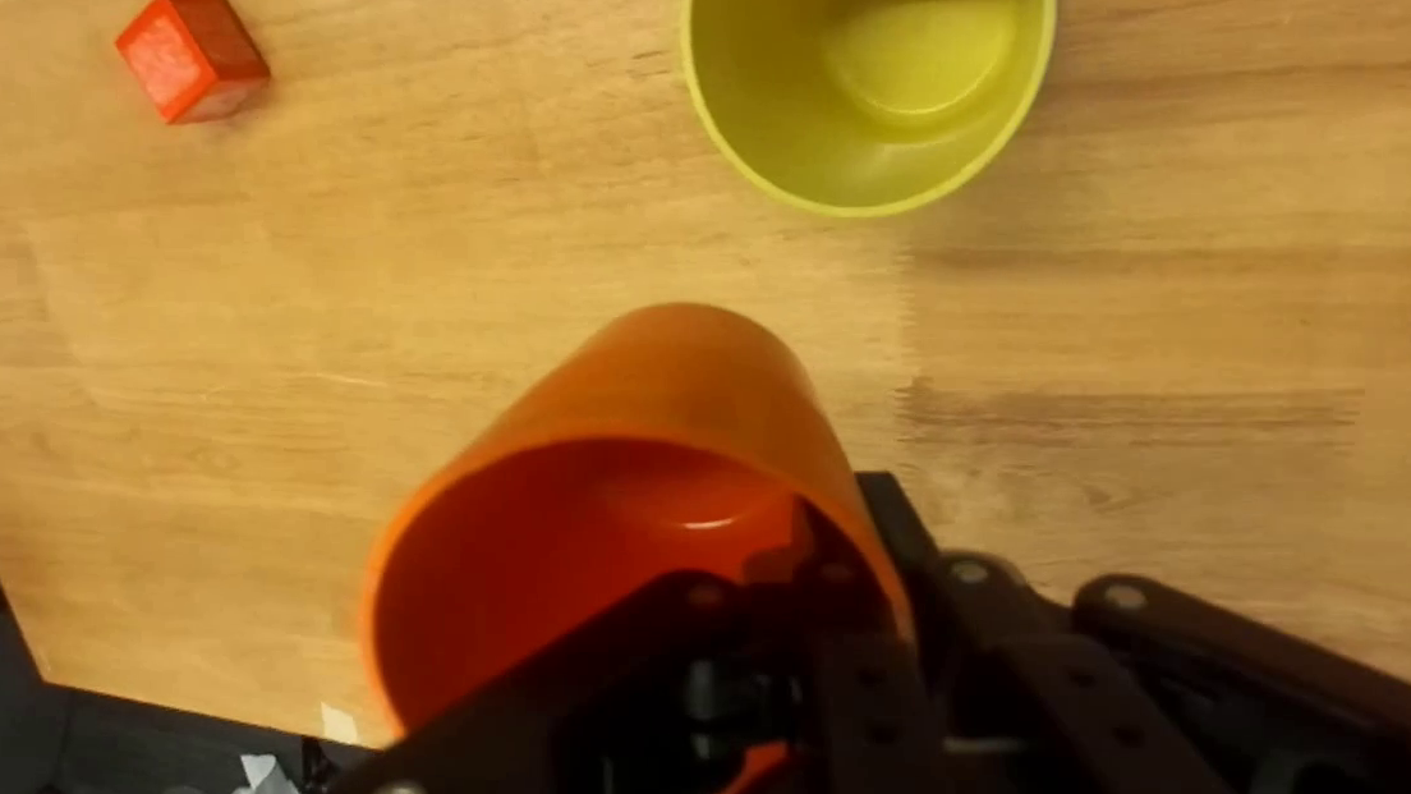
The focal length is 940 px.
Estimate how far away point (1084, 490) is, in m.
0.32
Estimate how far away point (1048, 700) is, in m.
0.09
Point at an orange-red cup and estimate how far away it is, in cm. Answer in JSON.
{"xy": [649, 472], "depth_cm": 21.5}
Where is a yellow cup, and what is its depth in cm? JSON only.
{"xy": [865, 63], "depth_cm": 28.4}
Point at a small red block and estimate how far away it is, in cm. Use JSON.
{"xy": [184, 44], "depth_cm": 34.9}
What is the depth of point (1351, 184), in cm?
25.8
